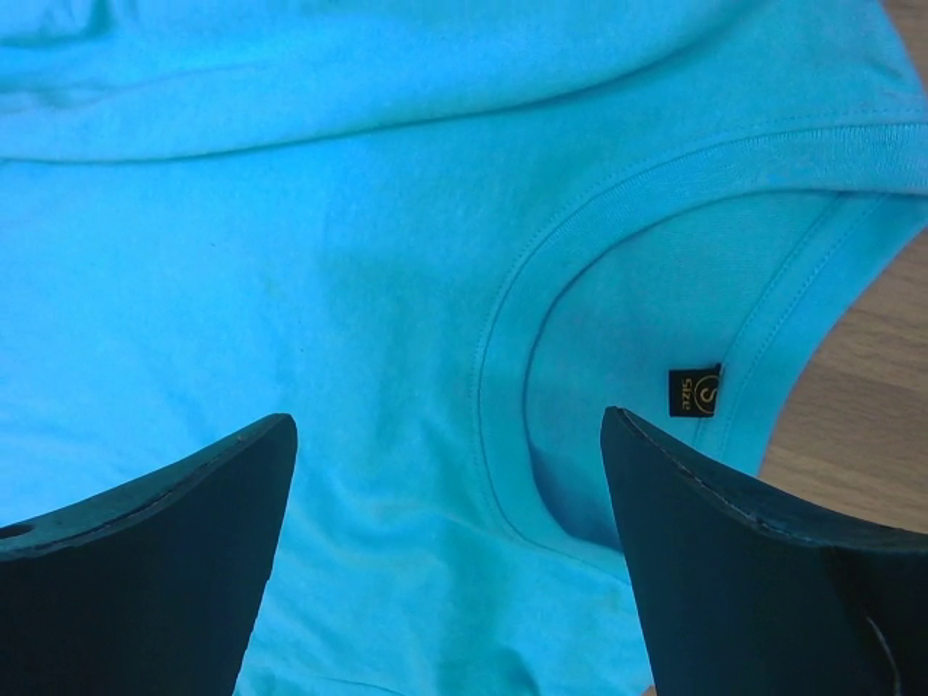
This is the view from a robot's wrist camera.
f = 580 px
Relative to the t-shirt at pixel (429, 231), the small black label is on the right in the image.
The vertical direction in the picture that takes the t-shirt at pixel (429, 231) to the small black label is down.
